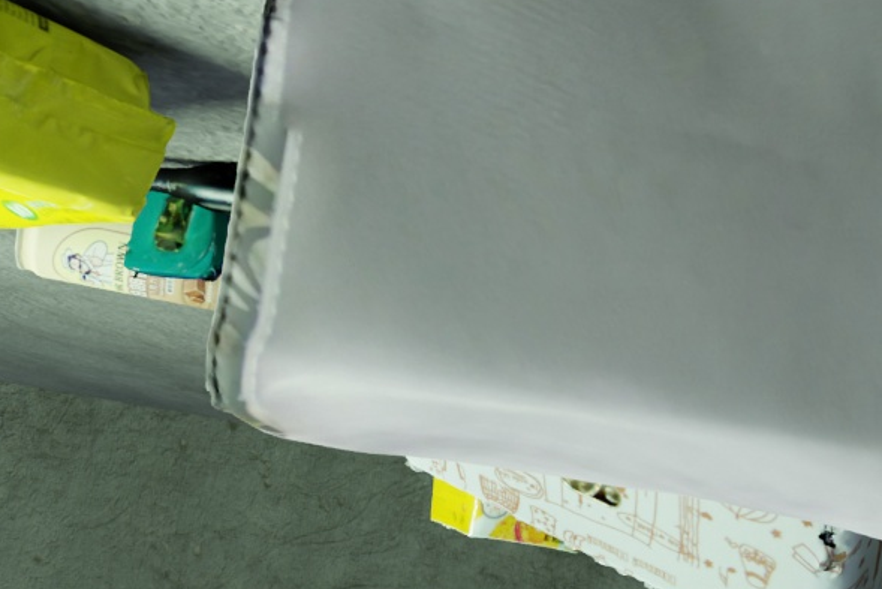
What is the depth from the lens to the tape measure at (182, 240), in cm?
71.4
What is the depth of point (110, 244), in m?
0.73
